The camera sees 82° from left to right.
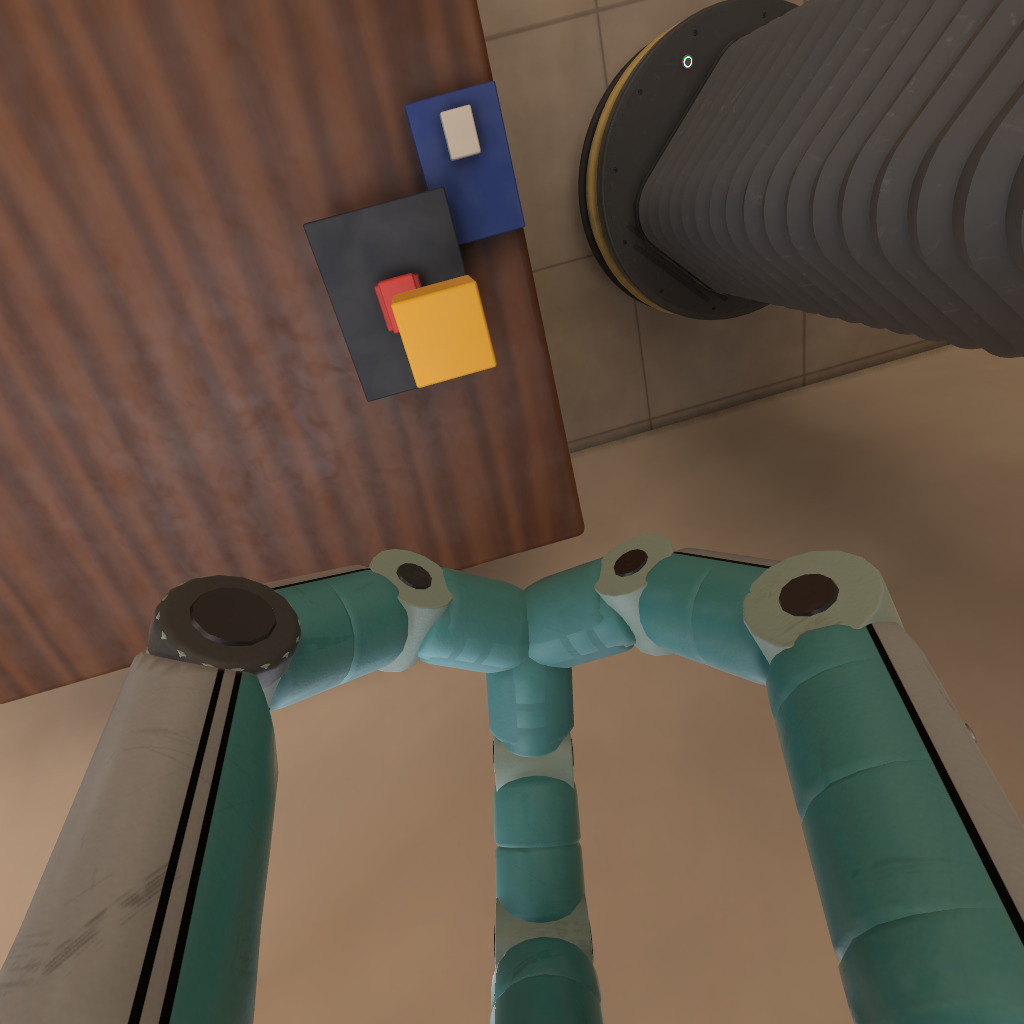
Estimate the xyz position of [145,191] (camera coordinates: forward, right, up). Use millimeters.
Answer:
(575, -362, 316)

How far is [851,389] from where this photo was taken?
154.3 cm

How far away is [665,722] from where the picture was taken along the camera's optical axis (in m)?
0.775

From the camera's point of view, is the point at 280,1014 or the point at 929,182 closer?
the point at 929,182

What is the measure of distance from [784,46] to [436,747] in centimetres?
112.5

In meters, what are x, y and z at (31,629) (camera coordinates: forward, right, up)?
(0.760, -0.627, -0.153)

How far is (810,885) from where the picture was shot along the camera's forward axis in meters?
0.572

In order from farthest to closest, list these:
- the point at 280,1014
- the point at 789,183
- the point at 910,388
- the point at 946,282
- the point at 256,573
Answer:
the point at 910,388
the point at 256,573
the point at 789,183
the point at 280,1014
the point at 946,282

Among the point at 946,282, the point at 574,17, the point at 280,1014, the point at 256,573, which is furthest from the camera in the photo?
the point at 574,17

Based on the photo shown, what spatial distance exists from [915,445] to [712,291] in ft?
1.763

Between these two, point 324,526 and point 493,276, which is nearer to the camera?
point 493,276

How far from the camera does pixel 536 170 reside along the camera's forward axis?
1299 millimetres

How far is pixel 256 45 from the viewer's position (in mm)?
539

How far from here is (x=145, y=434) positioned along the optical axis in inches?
26.59

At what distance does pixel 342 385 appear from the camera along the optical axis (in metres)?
0.686

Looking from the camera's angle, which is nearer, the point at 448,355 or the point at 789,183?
the point at 448,355

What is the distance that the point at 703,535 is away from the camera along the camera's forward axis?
3.691ft

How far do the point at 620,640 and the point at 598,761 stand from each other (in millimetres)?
713

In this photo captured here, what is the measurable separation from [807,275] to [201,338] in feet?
2.451

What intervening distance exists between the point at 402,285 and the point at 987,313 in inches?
21.98

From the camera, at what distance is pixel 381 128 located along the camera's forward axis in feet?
1.911

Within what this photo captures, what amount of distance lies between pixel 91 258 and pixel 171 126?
0.155m

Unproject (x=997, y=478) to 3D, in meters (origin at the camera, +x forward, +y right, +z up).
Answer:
(1.064, 0.888, 0.061)
